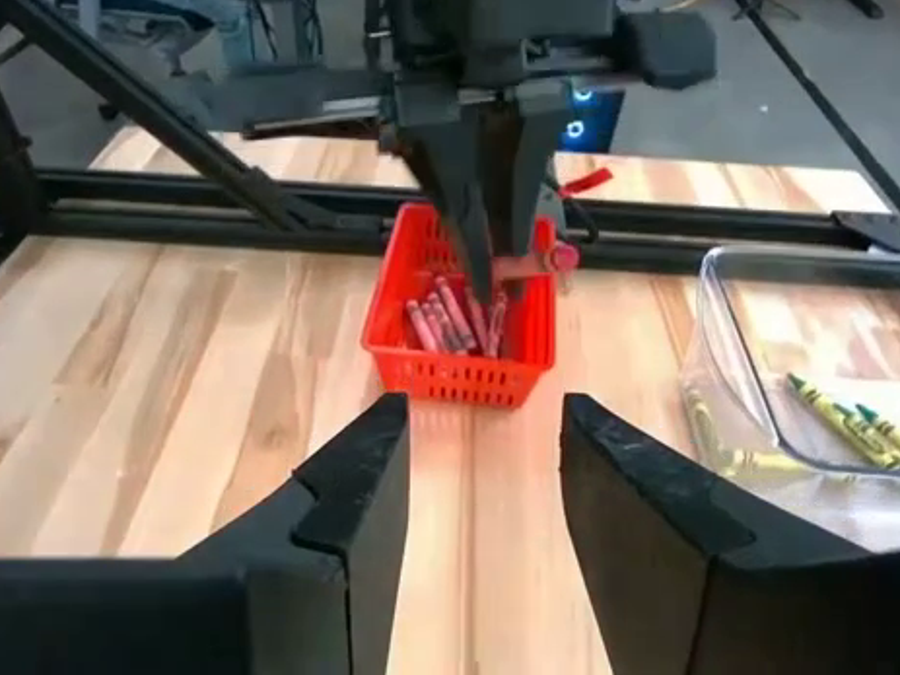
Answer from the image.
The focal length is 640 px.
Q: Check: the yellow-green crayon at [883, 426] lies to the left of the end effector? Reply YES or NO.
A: NO
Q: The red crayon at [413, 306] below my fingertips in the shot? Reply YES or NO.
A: NO
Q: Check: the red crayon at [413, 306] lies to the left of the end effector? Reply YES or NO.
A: YES
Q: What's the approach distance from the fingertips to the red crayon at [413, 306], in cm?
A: 33.0 cm
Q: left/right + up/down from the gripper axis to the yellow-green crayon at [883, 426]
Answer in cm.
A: right: 26.9 cm, down: 14.2 cm
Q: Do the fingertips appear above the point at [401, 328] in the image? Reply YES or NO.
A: NO
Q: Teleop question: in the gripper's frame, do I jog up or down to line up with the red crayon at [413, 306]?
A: down
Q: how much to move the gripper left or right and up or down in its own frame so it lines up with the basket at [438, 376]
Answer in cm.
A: left: 0.9 cm, down: 10.9 cm
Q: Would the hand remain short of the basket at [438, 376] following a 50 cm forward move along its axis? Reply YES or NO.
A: NO
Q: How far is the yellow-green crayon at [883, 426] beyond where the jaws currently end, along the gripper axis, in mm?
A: 248 mm
